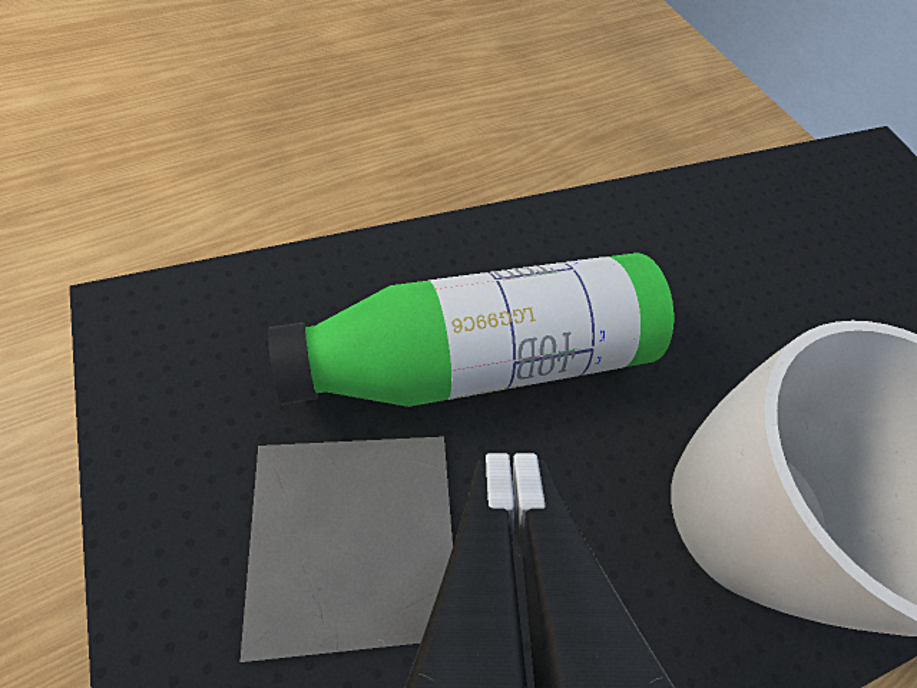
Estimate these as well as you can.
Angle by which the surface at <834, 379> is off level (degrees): 85°
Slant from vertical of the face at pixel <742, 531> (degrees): 5°
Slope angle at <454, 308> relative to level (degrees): 2°
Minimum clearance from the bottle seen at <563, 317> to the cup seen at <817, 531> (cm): 2.9 cm
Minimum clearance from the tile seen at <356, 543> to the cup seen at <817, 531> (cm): 8.9 cm
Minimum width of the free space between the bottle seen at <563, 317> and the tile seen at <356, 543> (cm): 1.4 cm
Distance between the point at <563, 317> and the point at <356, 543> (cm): 11.5 cm
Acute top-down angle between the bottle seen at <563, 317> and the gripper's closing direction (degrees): 14°
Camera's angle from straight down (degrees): 29°
